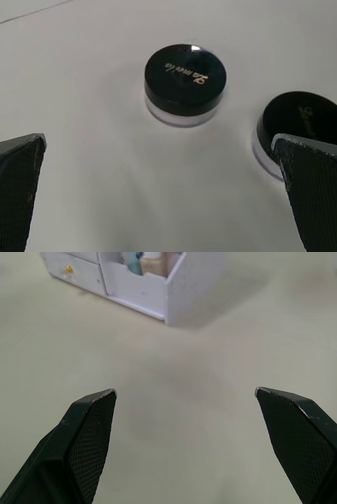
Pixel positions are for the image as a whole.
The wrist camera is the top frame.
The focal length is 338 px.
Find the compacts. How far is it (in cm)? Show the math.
Pixel: (185, 82)
Edges: (145, 80), (226, 80)
Apparent span = 226 - 145 = 81 px
Real span ~ 5.2 cm
Depth = focal length * real span / apparent span = 338 * 5.2 / 81 = 21.7 cm
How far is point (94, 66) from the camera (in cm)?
26.1
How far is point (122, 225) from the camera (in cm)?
18.7
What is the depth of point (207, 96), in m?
0.21
